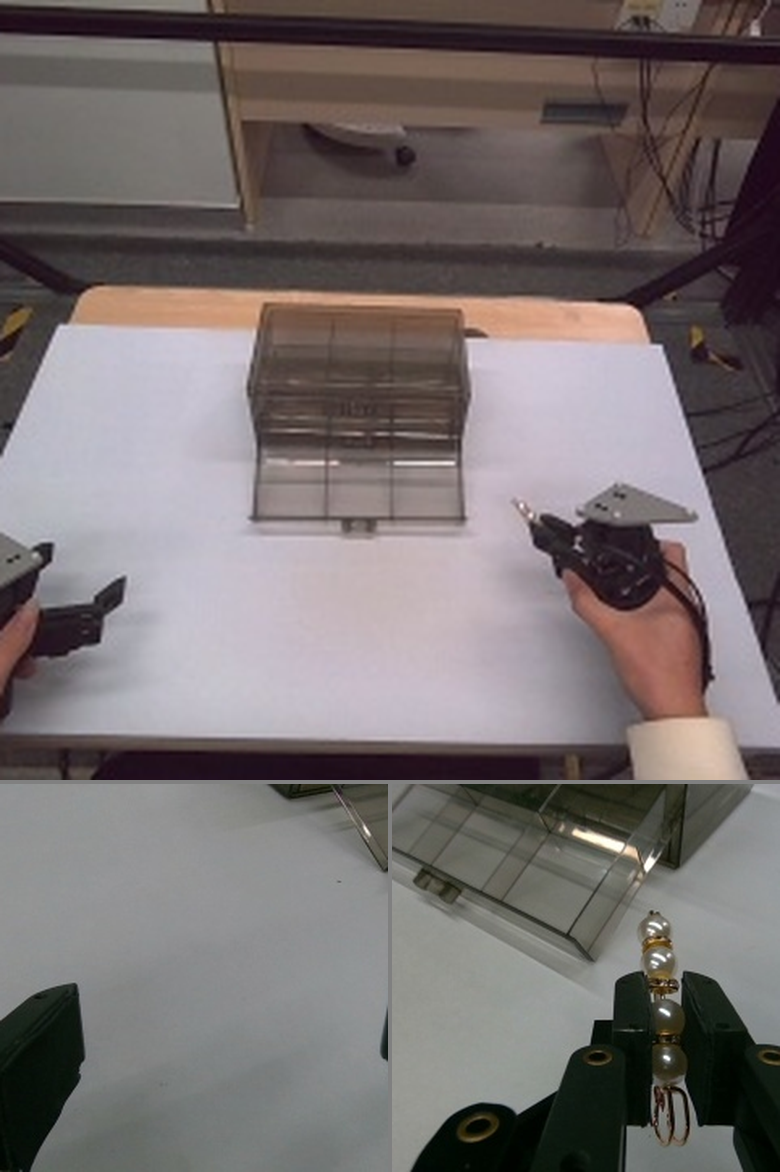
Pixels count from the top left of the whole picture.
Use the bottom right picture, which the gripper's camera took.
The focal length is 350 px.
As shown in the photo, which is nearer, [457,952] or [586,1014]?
[586,1014]

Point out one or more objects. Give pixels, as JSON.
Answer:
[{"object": "pearl hair clip", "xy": [661, 1003]}]

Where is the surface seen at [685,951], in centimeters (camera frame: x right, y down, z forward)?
(5.6, -1.5, 19.4)

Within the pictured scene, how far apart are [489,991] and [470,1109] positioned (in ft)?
0.442

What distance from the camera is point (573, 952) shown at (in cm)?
20.4

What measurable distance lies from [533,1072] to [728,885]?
0.549 ft

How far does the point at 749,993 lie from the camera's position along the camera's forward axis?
17.2 cm

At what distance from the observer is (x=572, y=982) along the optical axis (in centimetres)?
19.1

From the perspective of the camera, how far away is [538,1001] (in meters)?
0.186

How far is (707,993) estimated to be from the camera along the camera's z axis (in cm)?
8.9

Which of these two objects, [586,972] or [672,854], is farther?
[672,854]

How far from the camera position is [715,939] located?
19.5 centimetres

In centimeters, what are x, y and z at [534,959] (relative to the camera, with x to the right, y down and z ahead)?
(-2.8, -1.0, 20.4)

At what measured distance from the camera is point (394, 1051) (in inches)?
7.10

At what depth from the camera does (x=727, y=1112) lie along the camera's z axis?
75 mm

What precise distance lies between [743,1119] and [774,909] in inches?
6.86

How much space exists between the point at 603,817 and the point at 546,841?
5.0 centimetres

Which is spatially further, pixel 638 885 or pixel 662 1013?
pixel 638 885
